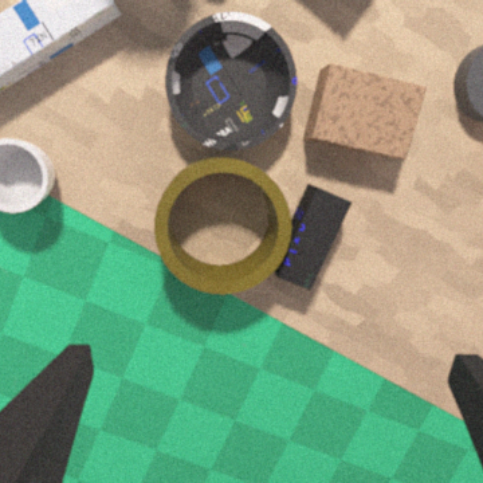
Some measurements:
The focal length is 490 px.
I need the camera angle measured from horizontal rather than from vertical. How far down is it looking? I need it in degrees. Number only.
77
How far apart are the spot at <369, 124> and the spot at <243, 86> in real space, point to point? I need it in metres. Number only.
0.095
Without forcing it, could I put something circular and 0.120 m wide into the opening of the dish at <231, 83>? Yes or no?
No.
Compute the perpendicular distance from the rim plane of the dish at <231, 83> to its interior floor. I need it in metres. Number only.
0.026
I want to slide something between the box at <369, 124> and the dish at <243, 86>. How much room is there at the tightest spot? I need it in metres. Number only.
0.018
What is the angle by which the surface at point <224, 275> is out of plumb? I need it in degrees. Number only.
1
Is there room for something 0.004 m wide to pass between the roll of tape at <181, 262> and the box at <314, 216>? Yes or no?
Yes.
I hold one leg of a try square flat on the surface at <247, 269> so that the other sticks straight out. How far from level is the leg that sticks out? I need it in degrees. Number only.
1
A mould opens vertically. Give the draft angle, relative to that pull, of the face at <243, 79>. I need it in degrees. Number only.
90
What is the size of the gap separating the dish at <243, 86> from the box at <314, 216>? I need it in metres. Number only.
0.048
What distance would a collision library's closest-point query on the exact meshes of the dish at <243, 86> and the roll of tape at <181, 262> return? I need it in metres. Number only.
0.005
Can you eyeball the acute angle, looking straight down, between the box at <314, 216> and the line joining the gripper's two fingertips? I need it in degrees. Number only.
68
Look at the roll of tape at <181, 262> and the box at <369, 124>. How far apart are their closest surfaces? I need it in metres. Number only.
0.040
